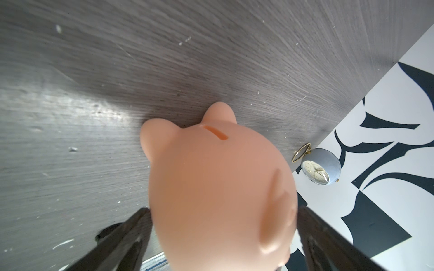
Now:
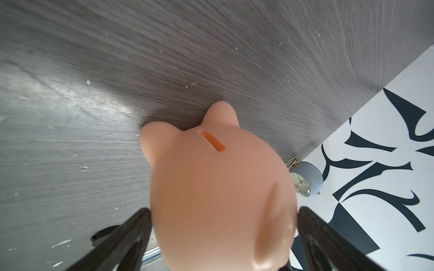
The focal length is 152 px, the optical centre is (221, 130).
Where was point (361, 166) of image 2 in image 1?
[381, 148]
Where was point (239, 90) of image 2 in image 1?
[242, 52]
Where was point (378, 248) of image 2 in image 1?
[410, 236]
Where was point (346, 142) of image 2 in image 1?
[361, 125]
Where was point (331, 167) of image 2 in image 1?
[347, 152]
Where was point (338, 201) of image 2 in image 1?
[359, 189]
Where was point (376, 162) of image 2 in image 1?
[398, 143]
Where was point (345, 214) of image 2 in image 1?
[367, 202]
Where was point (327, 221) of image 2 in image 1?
[349, 212]
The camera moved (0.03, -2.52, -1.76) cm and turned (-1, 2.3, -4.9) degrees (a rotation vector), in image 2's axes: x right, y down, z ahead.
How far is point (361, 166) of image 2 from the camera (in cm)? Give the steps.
Same point in image 1: (381, 148)
Lens distortion: small
Corrected for the turn = (381, 148) rotated by (1, -2.3, 4.9) degrees = (366, 157)
Parallax in y = 157 - 166 = -9 px, too small to triangulate
Depth ≈ 49.5 cm
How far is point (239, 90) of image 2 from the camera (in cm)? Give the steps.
Same point in image 1: (242, 52)
Lens distortion: small, but non-square pixels can throw off triangulation
Depth ≈ 14.2 cm
